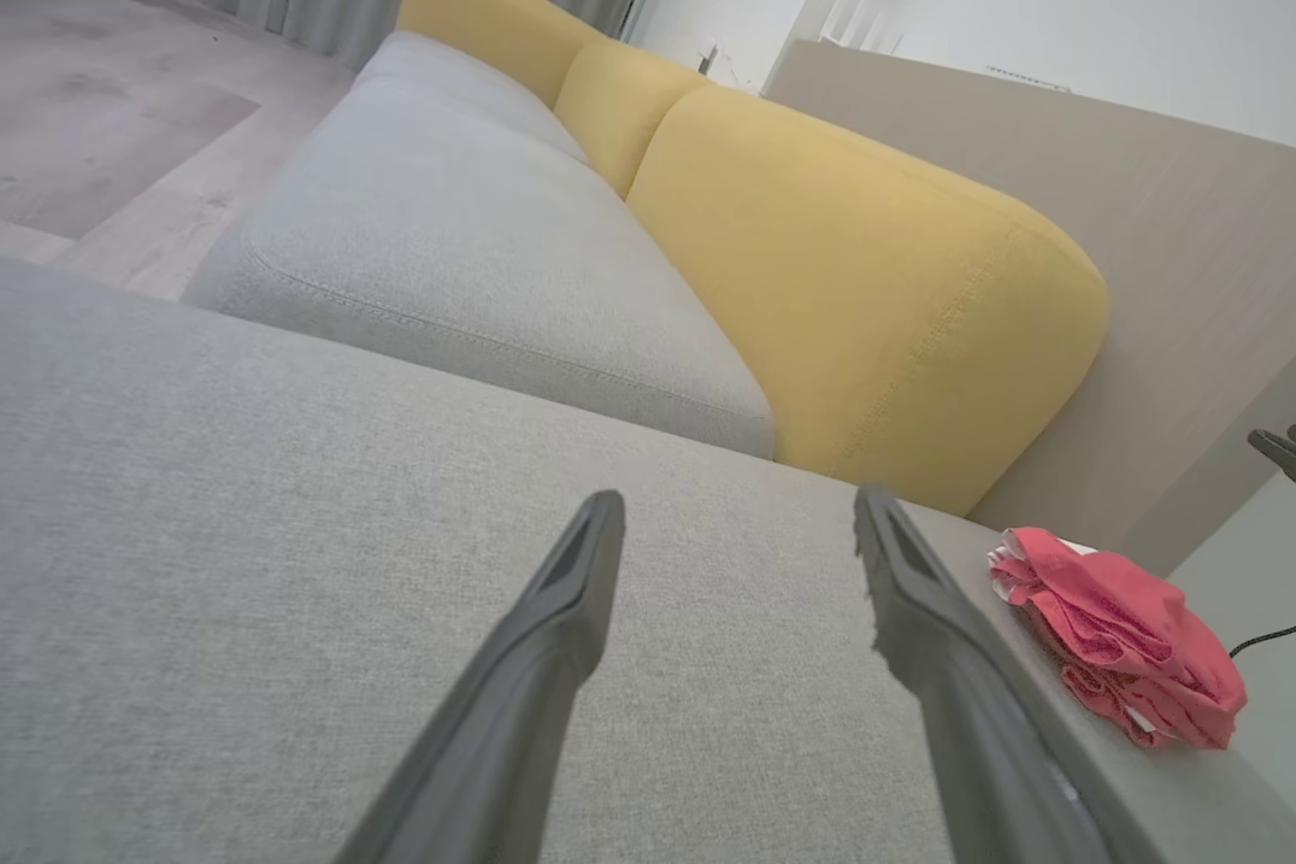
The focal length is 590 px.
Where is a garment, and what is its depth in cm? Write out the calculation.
Position in the image: (1149, 673)
Endpoints: (1040, 529), (1207, 748)
Apparent span = √((1207 - 1040)² + (748 - 529)²) = 275 px
Physical span ≈ 18.7 cm
Distance = focal length × physical span / apparent span = 590 × 18.7 / 275 = 40.1 cm
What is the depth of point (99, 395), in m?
0.213
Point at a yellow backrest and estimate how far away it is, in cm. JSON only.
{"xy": [903, 295], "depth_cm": 66.6}
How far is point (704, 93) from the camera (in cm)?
135.0
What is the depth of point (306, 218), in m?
0.482
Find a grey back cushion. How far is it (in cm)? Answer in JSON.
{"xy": [442, 247], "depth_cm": 53.8}
